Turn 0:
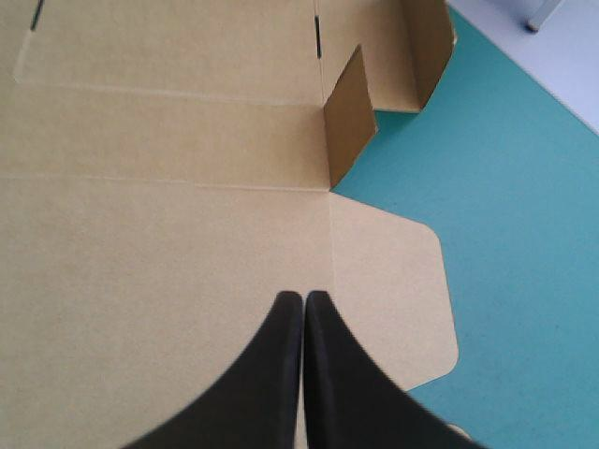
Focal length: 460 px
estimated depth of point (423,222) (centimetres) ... 41.8
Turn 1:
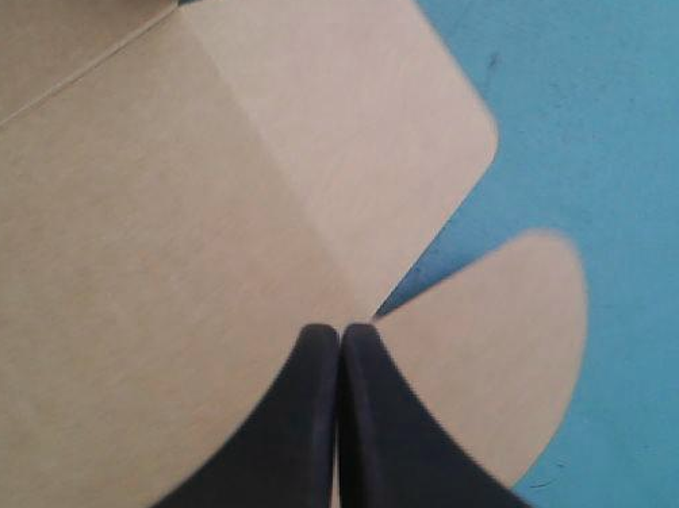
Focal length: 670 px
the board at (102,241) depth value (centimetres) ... 34.6
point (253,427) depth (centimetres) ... 8.6
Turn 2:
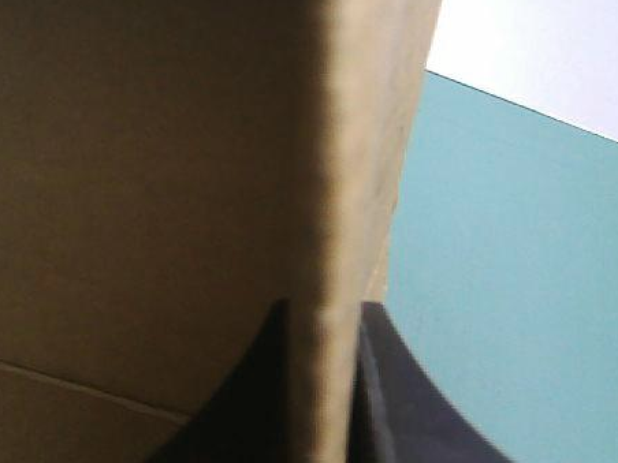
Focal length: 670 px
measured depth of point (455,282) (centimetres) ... 55.4
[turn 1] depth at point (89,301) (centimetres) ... 34.1
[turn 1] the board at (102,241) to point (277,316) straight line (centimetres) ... 9.9
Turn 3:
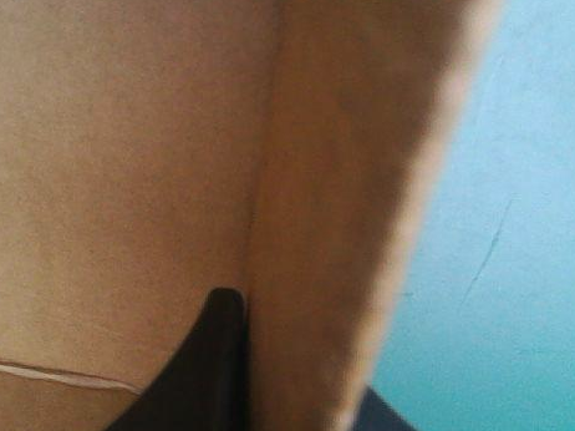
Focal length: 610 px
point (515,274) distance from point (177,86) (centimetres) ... 13.6
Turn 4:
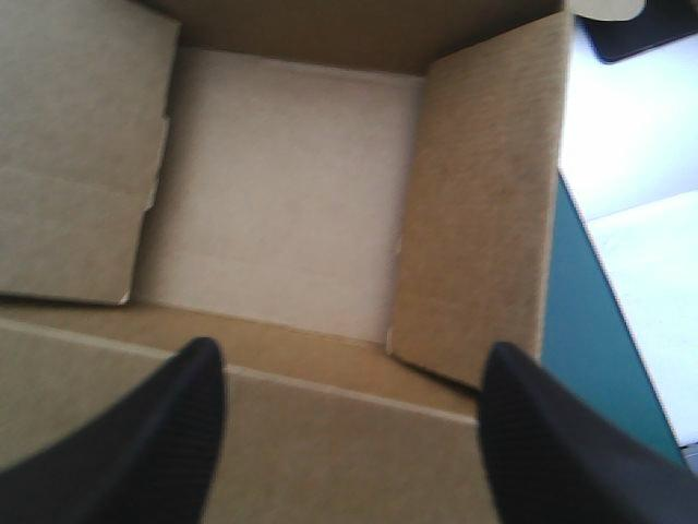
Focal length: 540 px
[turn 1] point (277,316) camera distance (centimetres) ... 35.2
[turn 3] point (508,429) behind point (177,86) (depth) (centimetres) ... 4.3
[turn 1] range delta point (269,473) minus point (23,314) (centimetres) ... -26.1
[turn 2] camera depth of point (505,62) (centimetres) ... 68.3
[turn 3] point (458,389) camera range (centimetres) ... 23.6
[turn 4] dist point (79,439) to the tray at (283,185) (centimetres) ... 28.0
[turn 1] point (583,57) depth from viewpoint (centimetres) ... 39.8
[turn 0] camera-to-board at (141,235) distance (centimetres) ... 36.6
